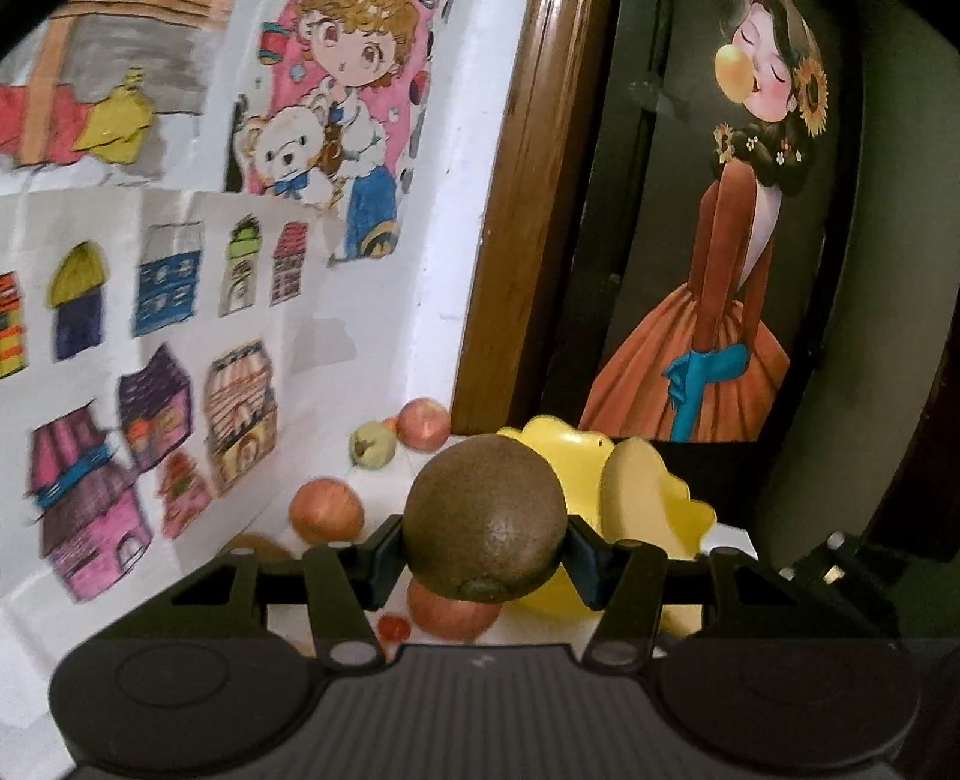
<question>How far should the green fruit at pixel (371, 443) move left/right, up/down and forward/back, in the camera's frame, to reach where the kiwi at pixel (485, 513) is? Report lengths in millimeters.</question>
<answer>123 mm right / 0 mm down / 352 mm back</answer>
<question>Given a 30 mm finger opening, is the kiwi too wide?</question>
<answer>Yes</answer>
